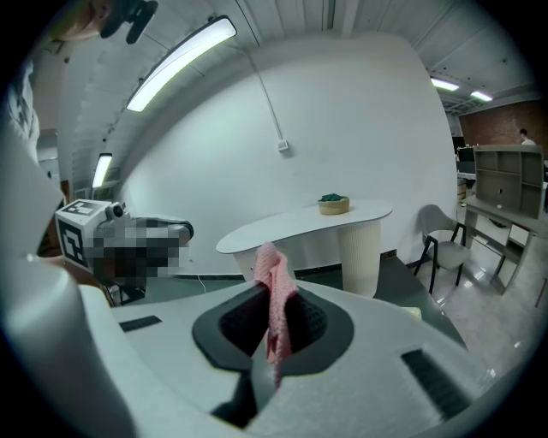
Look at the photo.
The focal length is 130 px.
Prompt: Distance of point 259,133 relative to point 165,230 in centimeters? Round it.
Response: 119 centimeters.

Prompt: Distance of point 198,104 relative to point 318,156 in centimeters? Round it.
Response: 144 centimeters.

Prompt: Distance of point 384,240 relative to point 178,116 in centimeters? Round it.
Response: 272 centimeters.

